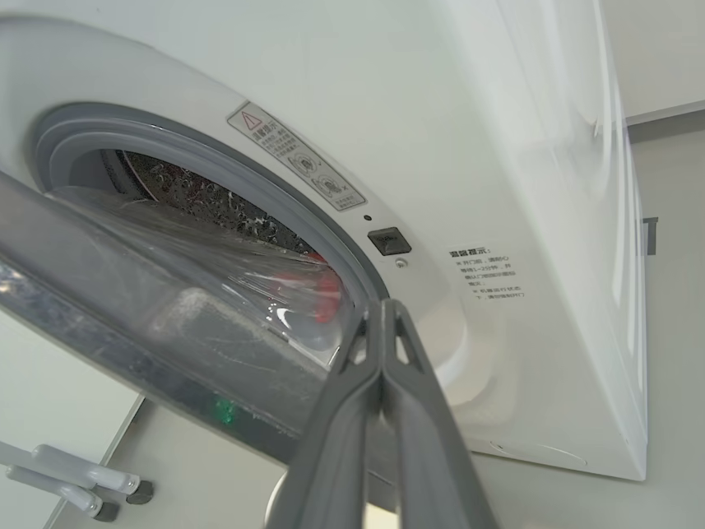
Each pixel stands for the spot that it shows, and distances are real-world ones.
What's the as-the-crow-flies distance from the point at (515, 527) to the point at (700, 518)? Round it.
About 21 cm
What's the as-the-crow-flies distance from the point at (695, 306) to the point at (630, 511)? Round it.
About 32 cm
What's the as-the-crow-flies distance from the point at (670, 440) to the point at (699, 422)? Round it.
About 4 cm
Next: the point at (670, 440) or the point at (695, 306), which is closer to the camera?
The point at (670, 440)
Checking: how far is the point at (699, 422) from my camera right now? Round it.
About 48 cm
Looking at this photo, what's the depth of the point at (700, 518)? Round it.
About 41 cm
How far away from the viewer does the point at (630, 511) sit? Round it.
About 45 cm
